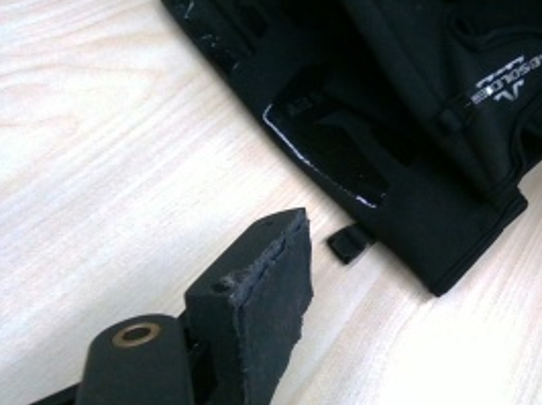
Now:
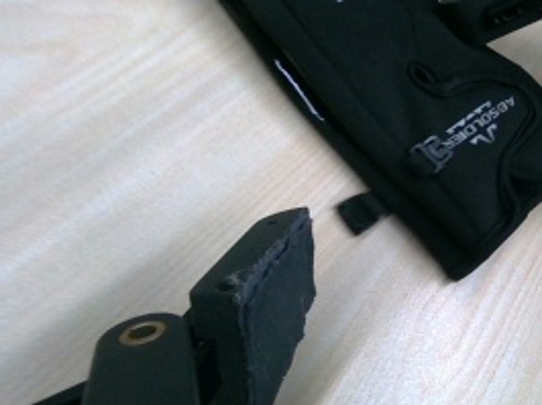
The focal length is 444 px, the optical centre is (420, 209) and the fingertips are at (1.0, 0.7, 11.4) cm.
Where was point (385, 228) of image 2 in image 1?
[370, 255]
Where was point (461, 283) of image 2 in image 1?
[442, 298]
